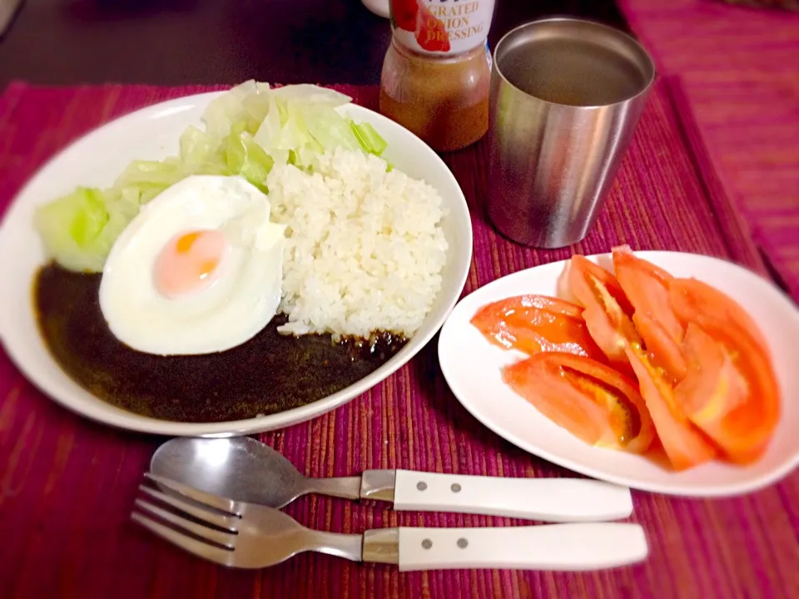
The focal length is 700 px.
Q1. I'm wondering whether the fried egg is less wide than 6in.
A1. Yep.

Q2. What's the camera's distance to the stainless steel tumbler? Reply in plain English.
A2. Its depth is about 11.2in.

Q3. I'd like the real length of the spoon, please. Reply in plain English.
A3. Best guess, 6.8in.

